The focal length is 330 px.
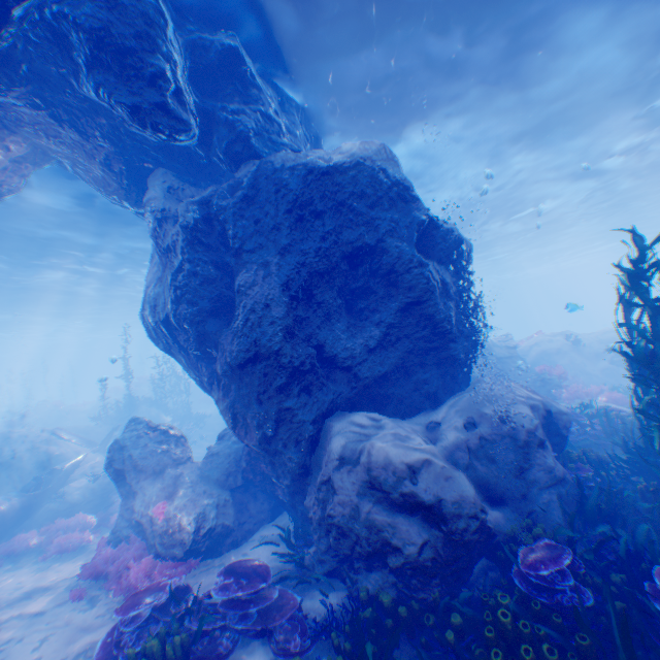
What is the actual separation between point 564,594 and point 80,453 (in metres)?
21.1

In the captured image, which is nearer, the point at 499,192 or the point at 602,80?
the point at 602,80

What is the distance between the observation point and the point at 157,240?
908cm

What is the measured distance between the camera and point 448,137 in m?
13.8

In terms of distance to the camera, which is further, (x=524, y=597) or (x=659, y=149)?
(x=659, y=149)

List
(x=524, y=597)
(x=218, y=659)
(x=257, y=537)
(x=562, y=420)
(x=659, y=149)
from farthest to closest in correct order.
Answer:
(x=659, y=149), (x=257, y=537), (x=562, y=420), (x=218, y=659), (x=524, y=597)

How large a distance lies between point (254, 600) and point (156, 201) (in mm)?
9363

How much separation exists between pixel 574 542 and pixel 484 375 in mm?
9233

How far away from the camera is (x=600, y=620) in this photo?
4570 mm

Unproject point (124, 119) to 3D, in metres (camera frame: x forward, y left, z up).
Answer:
(7.31, 4.56, 4.67)

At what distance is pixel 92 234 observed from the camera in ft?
59.0

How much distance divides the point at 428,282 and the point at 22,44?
29.7 feet

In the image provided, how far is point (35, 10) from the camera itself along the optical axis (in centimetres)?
546

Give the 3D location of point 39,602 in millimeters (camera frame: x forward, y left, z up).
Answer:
(7914, 6962, -6541)

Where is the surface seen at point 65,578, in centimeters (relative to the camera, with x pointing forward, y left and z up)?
(929, 745, -698)

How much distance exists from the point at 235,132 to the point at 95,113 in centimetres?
301

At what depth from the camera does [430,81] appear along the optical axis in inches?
413

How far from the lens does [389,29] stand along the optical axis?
847 centimetres

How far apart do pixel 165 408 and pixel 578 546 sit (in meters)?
27.4

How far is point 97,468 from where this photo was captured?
16109mm

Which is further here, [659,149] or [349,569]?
[659,149]

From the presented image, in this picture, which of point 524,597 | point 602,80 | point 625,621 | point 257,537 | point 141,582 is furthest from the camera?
point 602,80

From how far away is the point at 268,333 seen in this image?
726 cm
